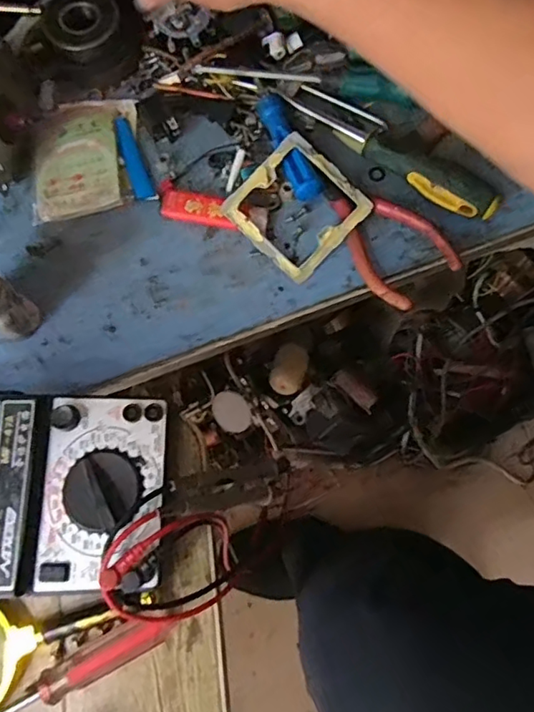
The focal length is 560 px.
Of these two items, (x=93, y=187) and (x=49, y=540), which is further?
(x=93, y=187)

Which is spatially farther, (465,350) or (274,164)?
(465,350)

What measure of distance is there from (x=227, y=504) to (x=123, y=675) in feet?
0.368

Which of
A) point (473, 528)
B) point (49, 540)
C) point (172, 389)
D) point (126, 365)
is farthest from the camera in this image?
point (473, 528)

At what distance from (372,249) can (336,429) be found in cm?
39.9

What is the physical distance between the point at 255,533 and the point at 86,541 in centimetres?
47.6

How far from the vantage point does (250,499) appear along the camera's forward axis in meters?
0.399

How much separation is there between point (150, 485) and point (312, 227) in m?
0.218

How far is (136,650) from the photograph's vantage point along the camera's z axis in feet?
1.160

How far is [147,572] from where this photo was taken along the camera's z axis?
0.324 metres

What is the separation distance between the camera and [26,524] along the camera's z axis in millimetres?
334

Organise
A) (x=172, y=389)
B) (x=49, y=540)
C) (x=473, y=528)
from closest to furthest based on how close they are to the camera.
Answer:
(x=49, y=540) < (x=172, y=389) < (x=473, y=528)

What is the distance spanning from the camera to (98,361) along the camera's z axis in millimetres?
405

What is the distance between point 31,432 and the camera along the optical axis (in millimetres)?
342

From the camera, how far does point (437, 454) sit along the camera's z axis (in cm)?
82.4

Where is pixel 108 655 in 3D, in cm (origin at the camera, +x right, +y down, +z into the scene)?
(-9.3, 17.4, 35.1)

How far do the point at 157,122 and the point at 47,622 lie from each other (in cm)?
35.1

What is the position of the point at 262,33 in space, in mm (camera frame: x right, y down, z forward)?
(-4, -269, 444)

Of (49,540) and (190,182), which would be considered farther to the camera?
(190,182)

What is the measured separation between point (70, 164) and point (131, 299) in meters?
0.121

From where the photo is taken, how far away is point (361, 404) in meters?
0.735

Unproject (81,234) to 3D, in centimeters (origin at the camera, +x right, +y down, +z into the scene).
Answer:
(-14.0, -9.3, 42.4)

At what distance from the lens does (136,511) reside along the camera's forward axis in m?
0.335
